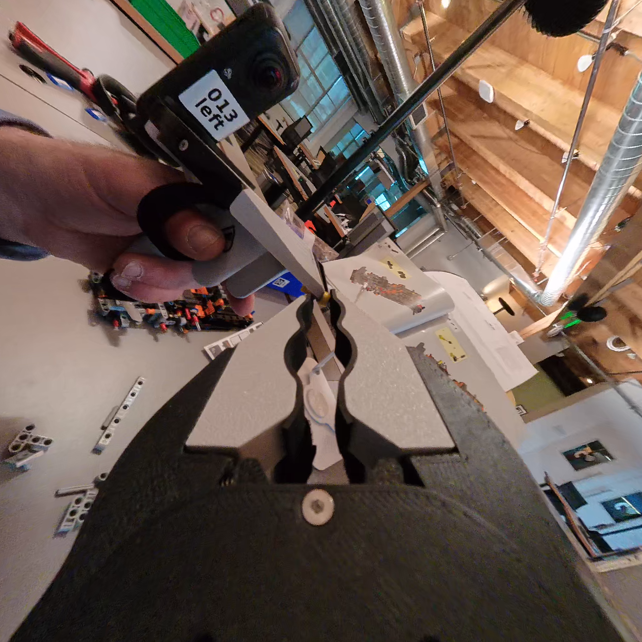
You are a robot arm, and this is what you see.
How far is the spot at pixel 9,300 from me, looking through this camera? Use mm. 266 millimeters
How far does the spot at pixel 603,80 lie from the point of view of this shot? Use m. 2.634 meters
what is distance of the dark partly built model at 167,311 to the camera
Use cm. 37.8 centimeters
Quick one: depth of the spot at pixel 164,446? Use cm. 6.3 centimeters
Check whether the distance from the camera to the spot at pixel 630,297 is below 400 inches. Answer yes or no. yes
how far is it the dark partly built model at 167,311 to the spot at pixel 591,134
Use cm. 426.7 centimeters
